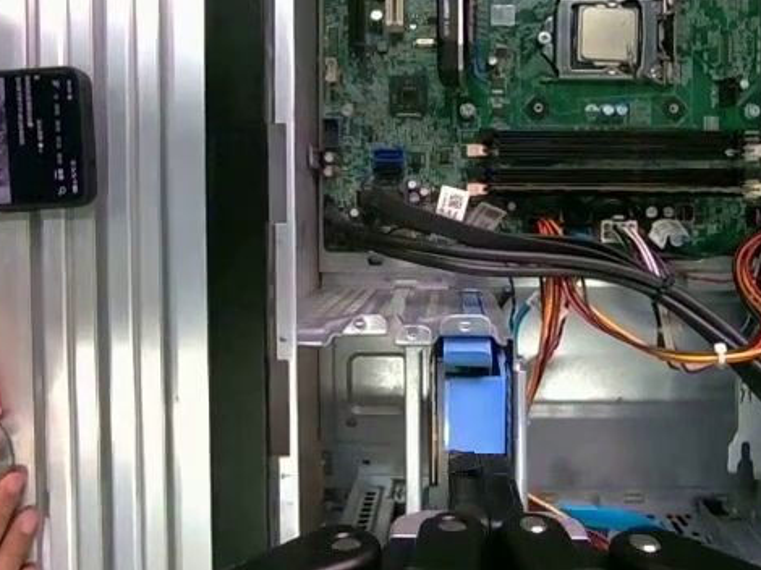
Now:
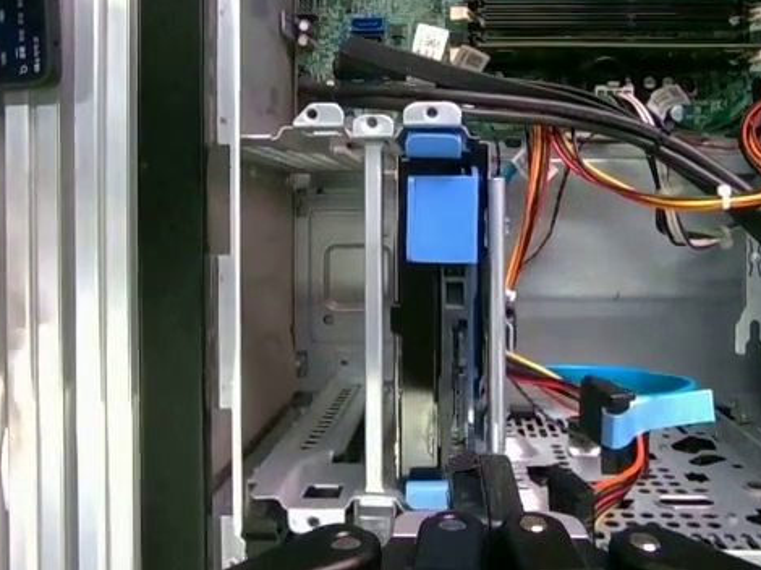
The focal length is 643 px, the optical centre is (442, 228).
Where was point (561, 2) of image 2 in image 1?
[569, 135]
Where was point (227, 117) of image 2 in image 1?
[286, 336]
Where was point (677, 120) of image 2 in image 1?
[676, 246]
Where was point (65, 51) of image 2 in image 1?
[99, 168]
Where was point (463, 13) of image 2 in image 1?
[479, 150]
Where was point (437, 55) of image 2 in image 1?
[460, 216]
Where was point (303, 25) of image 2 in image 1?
[328, 156]
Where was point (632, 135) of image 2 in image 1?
[636, 283]
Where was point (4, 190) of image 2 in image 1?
[42, 298]
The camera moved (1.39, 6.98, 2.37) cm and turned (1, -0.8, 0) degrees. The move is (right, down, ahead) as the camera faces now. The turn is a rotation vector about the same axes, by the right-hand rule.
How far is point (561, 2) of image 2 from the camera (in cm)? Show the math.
Match in image 1: (569, 135)
Lens distortion: small
With the camera's turn undone = (569, 135) rotated by (-1, 0.8, 0) degrees = (578, 146)
Parallax in y = 146 - 2 = 144 px
Pixels from centre = 146 - 228 = -82 px
Depth = (focal length * move down - pixels from centre * move ahead) / parallax = (643 * 6.98 - (-82) * 2.37) / 144 = (4488.14 - (-194.34)) / 144 = 4682.48 / 144 = 32.5 cm
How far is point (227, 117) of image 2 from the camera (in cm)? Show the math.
Match in image 1: (286, 336)
Lens distortion: small
With the camera's turn undone = (286, 336) rotated by (-1, 0.8, 0) degrees = (295, 347)
Parallax in y = 347 - 117 = 230 px
Pixels from centre = 347 - 228 = 119 px
Depth = (focal length * move down - pixels from centre * move ahead) / parallax = (643 * 6.98 - 119 * 2.37) / 230 = (4488.14 - 282.03) / 230 = 4206.11 / 230 = 18.3 cm
